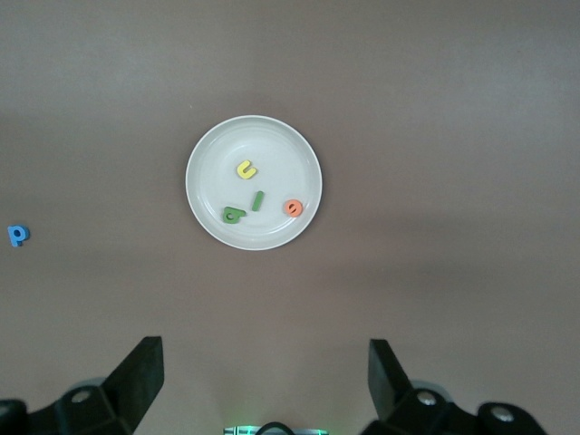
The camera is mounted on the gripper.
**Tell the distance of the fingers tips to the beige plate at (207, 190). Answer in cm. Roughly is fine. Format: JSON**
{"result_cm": 40}

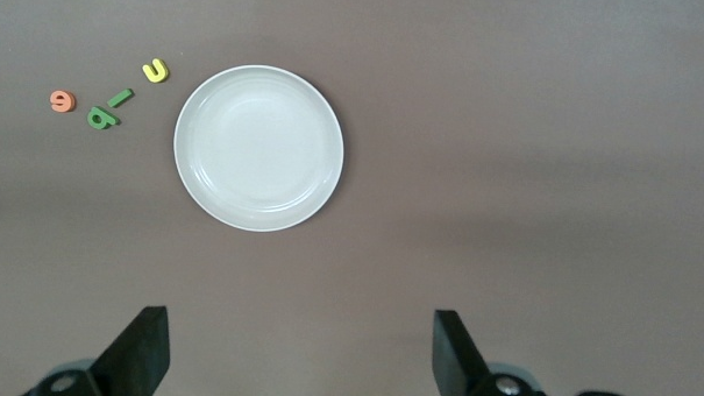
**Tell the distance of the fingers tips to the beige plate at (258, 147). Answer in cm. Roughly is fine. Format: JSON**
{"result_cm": 40}

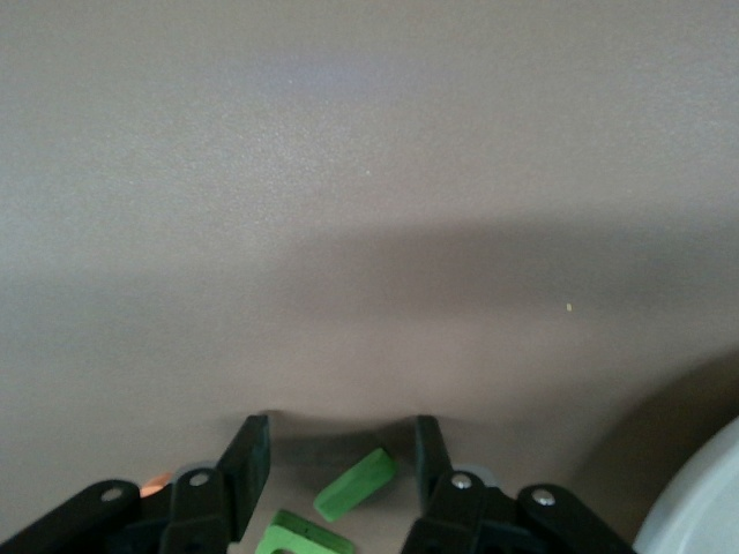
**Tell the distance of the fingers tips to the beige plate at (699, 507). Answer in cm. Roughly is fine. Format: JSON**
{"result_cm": 11}

